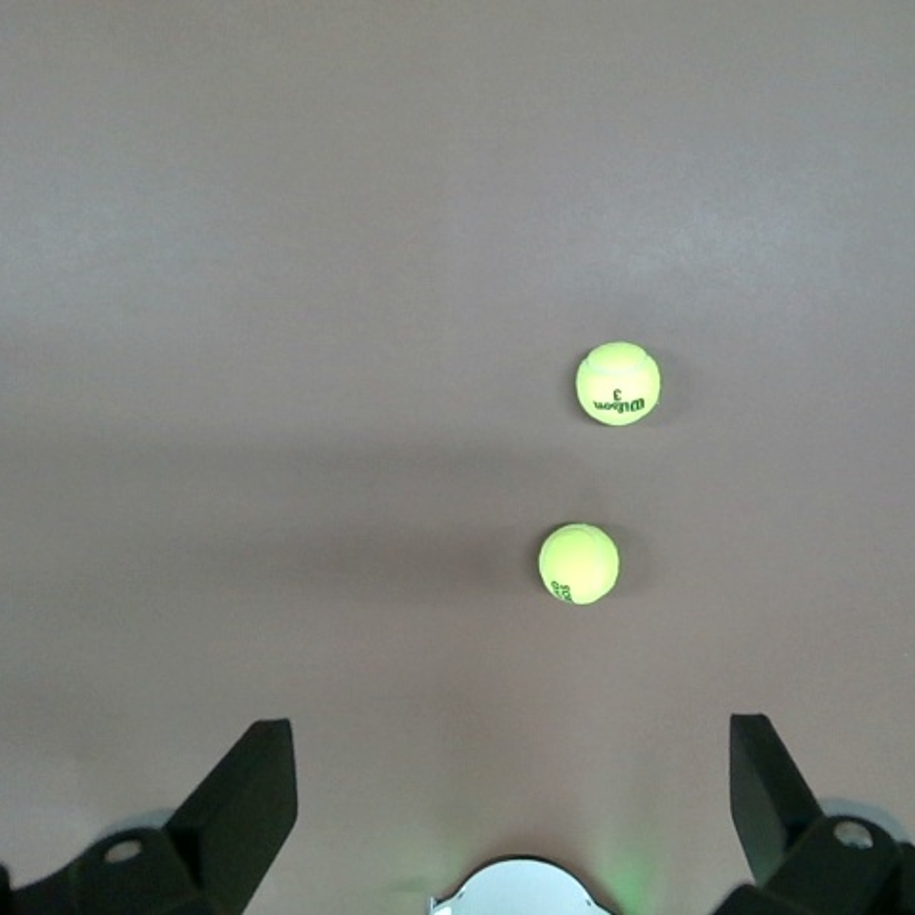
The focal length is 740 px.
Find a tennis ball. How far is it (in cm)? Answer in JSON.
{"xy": [618, 382], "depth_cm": 57.6}
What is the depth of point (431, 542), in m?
0.67
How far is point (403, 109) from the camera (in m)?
0.60
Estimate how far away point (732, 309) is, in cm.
62.0
